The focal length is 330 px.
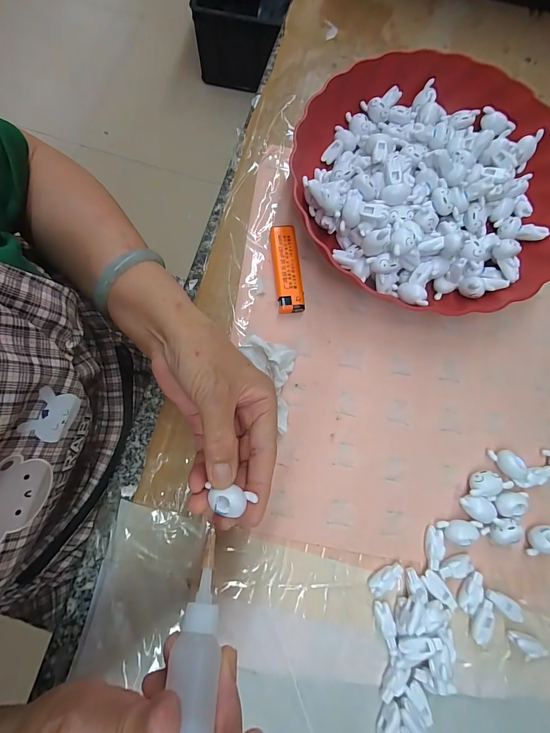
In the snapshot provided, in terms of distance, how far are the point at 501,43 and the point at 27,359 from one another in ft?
1.914

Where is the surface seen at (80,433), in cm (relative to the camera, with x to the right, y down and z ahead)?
(-14.3, 4.7, 23.5)

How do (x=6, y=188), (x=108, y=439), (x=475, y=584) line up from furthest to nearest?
(x=108, y=439), (x=475, y=584), (x=6, y=188)

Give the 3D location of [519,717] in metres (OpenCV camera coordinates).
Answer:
(0.176, 0.254, 0.284)

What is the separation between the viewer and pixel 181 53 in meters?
1.140

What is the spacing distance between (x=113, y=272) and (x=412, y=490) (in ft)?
0.968

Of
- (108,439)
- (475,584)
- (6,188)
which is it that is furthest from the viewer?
(108,439)

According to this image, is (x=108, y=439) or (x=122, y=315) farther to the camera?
(x=108, y=439)

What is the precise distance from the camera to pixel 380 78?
0.301 metres

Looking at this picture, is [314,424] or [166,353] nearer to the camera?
[166,353]

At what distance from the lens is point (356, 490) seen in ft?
0.942

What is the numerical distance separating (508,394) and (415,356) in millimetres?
86

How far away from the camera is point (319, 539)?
0.916 ft

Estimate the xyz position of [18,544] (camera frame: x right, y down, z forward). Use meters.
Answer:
(-0.162, 0.110, 0.205)

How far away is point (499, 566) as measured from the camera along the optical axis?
0.295m

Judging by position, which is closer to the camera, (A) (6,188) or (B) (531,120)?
(A) (6,188)

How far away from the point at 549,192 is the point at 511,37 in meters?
0.235

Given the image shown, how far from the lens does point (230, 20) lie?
939 millimetres

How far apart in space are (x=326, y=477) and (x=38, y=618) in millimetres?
332

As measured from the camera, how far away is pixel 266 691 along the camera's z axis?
10.37 inches

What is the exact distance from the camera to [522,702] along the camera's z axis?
28.7 cm

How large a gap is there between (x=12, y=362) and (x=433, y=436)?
1.027ft

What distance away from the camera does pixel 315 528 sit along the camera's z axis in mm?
280
